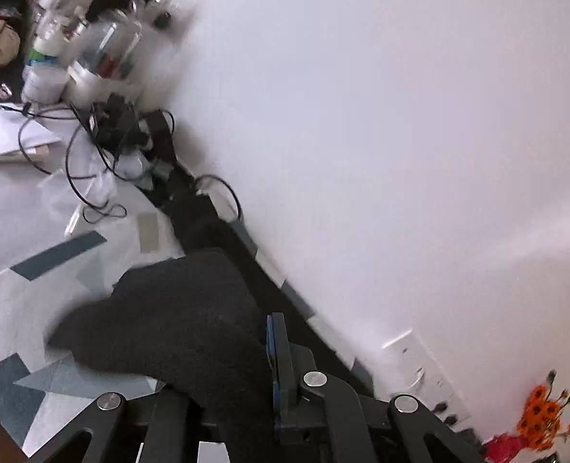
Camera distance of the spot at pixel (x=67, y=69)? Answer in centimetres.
43.3 cm.
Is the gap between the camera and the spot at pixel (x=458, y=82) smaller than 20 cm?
No.
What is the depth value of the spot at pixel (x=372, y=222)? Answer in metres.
0.580 m.
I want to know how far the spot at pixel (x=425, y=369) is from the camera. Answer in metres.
0.661 m.
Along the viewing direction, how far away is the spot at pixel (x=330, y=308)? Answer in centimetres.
66.9 cm.
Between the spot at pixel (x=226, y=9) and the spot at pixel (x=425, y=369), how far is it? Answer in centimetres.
98.8 cm.
